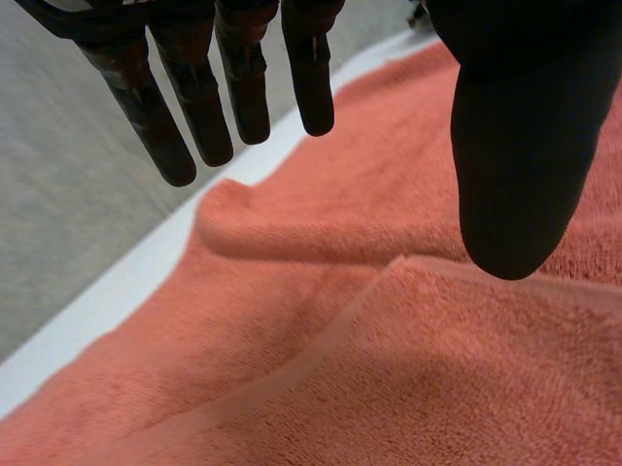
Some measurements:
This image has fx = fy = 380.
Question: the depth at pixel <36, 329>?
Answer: Around 46.7 centimeters.

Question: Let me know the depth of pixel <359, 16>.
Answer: It's roughly 94.7 centimeters from the lens.

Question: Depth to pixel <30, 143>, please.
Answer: I'd say 46.7 centimeters.

